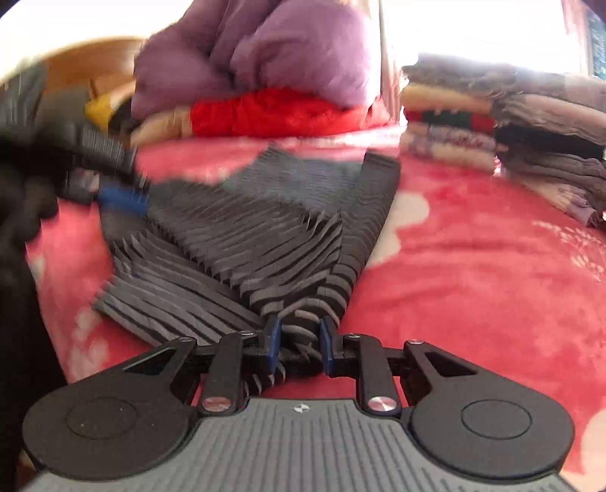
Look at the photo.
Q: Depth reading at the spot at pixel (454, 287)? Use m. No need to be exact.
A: 0.20 m
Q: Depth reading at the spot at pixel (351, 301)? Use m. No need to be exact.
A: 0.20 m
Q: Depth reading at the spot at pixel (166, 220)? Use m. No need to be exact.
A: 0.28 m
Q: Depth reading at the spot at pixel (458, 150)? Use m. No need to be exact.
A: 0.44 m
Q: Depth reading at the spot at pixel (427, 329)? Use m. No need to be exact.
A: 0.17 m
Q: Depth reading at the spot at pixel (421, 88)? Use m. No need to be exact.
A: 0.41 m
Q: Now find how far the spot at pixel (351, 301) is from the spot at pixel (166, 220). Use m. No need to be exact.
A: 0.21 m
